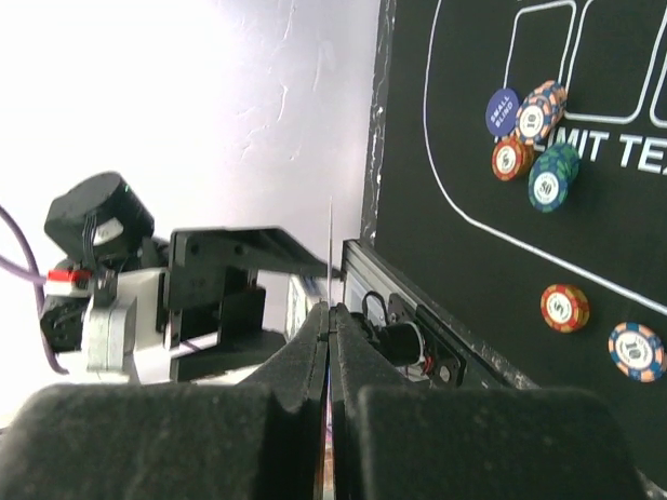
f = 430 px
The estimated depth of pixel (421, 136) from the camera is 59 cm.
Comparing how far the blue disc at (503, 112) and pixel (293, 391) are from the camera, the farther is the blue disc at (503, 112).
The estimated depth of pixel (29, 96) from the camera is 61 cm.
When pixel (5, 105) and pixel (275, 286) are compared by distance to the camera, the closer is pixel (5, 105).
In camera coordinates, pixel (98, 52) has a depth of 62 cm.
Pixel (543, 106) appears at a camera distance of 36 cm.
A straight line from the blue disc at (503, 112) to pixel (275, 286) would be 57 cm long.
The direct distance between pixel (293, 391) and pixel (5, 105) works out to 74 cm.
